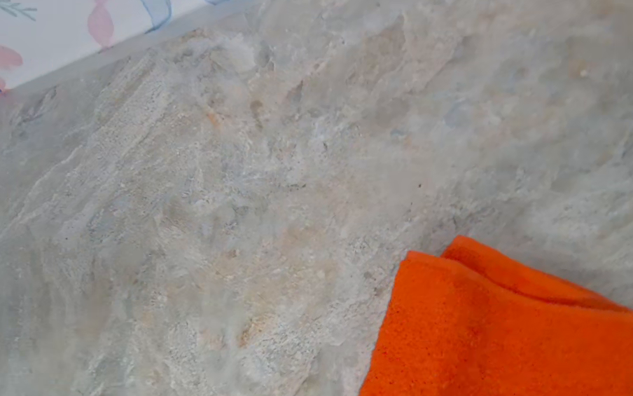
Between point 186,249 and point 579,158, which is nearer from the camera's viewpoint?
point 579,158

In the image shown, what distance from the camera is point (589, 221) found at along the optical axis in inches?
11.37

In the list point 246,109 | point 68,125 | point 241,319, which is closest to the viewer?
point 241,319

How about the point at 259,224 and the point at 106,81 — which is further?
the point at 106,81

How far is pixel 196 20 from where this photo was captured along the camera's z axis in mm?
492

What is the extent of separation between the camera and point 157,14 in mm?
518

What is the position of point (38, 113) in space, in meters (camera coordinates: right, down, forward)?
(-0.308, -0.084, 0.533)

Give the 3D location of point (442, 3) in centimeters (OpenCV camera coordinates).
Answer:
(9.9, -14.0, 39.1)

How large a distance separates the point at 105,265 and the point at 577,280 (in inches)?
14.68

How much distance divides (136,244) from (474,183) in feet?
0.934

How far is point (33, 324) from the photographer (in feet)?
1.388

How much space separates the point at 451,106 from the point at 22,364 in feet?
1.380

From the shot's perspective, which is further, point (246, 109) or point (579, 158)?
point (246, 109)

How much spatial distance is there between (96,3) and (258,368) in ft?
1.280

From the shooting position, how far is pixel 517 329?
10.12 inches

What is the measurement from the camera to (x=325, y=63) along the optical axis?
0.413m

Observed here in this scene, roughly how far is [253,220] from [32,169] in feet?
0.915

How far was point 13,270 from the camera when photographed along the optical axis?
0.457 m

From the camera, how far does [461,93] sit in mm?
354

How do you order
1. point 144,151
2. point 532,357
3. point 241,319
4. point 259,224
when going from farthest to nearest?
point 144,151 → point 259,224 → point 241,319 → point 532,357

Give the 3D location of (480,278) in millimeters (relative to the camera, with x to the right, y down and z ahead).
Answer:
(92, 44, 262)

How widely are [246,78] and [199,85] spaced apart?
0.165ft

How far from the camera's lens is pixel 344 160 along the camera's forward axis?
0.369 meters
